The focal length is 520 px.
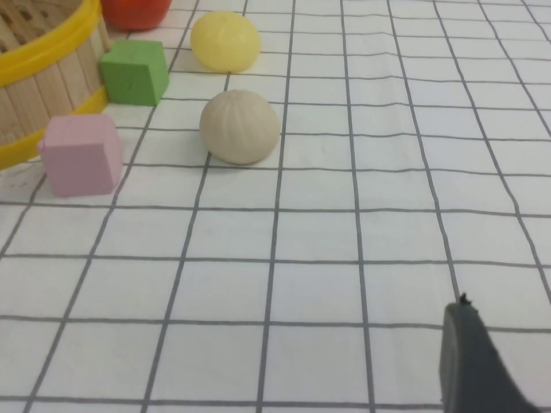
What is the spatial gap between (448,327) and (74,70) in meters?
0.327

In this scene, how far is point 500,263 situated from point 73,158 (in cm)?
24.4

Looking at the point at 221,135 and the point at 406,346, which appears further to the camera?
the point at 221,135

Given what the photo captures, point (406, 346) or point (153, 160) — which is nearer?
point (406, 346)

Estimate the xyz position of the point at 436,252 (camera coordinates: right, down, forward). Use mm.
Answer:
(89, 25, 281)

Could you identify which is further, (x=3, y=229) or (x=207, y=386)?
(x=3, y=229)

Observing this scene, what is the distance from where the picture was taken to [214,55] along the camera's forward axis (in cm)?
41.9

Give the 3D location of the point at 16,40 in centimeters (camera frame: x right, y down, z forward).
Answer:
(-19.8, -12.8, 42.1)

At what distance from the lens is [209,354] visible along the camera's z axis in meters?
0.241

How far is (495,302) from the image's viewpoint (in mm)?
255

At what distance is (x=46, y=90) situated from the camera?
340 millimetres

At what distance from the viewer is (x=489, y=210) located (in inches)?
11.97

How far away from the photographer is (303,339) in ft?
0.801

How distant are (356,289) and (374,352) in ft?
0.122

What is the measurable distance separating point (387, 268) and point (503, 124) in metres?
0.173

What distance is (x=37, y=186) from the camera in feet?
1.089

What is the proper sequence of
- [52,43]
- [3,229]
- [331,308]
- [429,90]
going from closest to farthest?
[331,308] < [3,229] < [52,43] < [429,90]

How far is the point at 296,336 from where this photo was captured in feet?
0.805

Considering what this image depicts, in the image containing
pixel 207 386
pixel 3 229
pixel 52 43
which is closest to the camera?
pixel 207 386

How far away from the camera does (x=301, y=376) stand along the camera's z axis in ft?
0.755

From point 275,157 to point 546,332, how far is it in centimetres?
19.2

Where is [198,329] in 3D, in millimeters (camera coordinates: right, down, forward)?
(-37, 59, 251)

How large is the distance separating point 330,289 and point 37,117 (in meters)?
0.218
